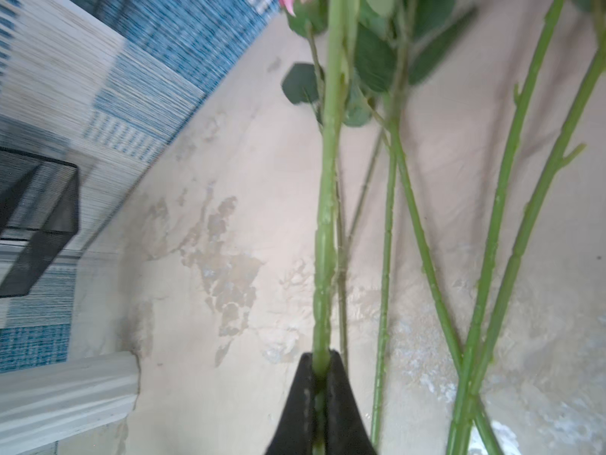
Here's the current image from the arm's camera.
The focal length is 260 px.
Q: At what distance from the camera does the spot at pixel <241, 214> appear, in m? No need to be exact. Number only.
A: 0.29
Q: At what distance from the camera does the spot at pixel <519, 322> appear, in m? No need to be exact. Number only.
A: 0.13
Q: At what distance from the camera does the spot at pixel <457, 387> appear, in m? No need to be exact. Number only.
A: 0.14
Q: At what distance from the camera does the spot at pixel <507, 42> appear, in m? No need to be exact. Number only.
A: 0.15
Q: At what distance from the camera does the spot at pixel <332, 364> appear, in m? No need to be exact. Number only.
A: 0.08
